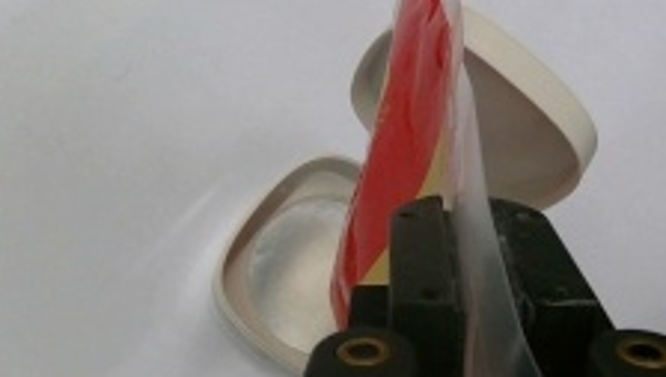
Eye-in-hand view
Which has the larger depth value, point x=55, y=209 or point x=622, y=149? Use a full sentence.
Given point x=55, y=209 and point x=622, y=149, the farther one from the lens is point x=622, y=149.
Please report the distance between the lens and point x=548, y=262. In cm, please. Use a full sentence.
The z-distance from the camera to point x=548, y=262 is 9cm.
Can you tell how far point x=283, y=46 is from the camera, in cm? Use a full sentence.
The camera is separated from point x=283, y=46 by 35cm.
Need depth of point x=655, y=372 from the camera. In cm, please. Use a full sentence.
From where the picture was taken, point x=655, y=372 is about 7cm away.
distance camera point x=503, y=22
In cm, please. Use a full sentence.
The z-distance from the camera to point x=503, y=22 is 38cm.
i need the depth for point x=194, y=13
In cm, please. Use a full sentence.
Measured from the camera, point x=194, y=13 is 34cm away.
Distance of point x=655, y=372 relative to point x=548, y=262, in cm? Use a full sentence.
Point x=655, y=372 lies at a distance from point x=548, y=262 of about 3cm.
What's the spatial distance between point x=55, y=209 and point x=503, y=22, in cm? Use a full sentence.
Measured in 3D, the distance from point x=55, y=209 to point x=503, y=22 is 26cm.
